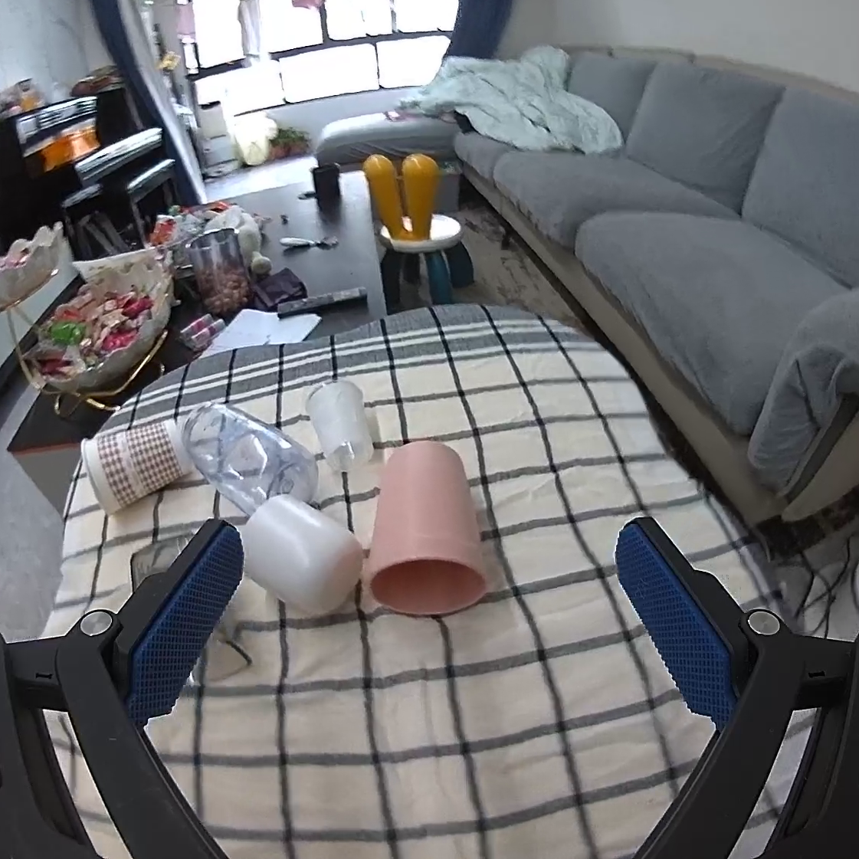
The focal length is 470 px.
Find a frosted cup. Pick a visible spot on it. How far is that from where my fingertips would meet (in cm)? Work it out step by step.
Where the fingertips would meet: pixel (433, 521), depth ≈ 12.9 cm
Frosted cup: pixel (338, 423), depth ≈ 38.3 cm
Ahead = object depth − fingertip depth = 38.3 − 12.9 = 25.4 cm
Right of the fingertips ≈ -7.6 cm
Down from the fingertips ≈ -1.0 cm
Straight-line distance = √(ahead² + right² + down²) = √(25.4² + (-7.6)² + (-1.0)²) = 26.5 cm
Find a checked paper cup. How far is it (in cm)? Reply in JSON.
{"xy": [135, 461], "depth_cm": 34.5}
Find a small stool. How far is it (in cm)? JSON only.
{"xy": [422, 247], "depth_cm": 136.8}
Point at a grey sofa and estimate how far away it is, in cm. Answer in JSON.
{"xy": [729, 231], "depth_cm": 98.5}
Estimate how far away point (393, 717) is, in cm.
23.7
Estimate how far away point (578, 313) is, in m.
1.47
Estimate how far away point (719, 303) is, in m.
0.70
